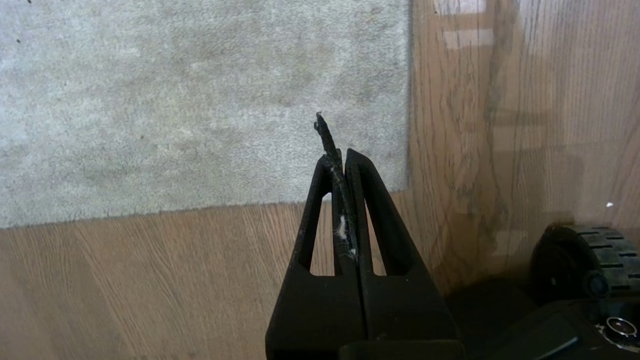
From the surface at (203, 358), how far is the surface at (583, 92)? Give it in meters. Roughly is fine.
~0.70 m
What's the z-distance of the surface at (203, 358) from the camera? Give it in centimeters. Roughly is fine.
~64 cm
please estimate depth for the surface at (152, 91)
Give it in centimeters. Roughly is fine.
~44 cm
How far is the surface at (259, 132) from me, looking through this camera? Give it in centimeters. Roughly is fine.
~46 cm
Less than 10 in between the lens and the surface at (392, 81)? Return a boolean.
false
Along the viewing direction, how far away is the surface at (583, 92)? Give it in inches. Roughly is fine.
~18 in
